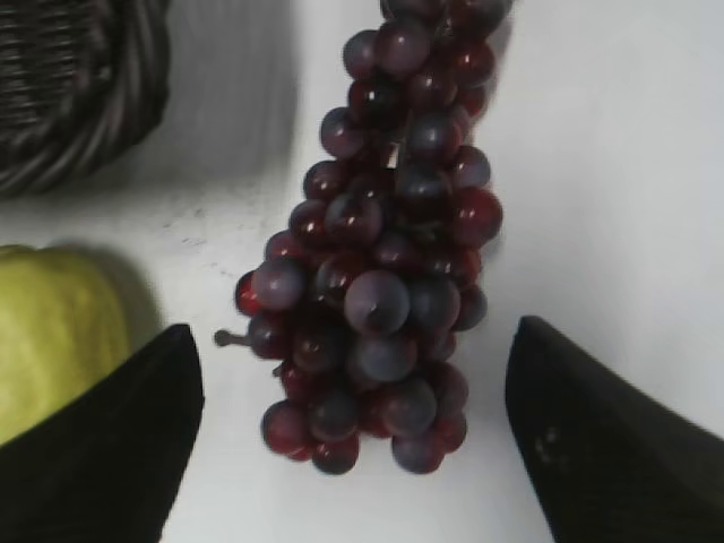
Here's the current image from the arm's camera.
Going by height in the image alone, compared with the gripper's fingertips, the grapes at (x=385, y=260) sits higher.
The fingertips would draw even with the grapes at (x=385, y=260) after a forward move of 45 mm.
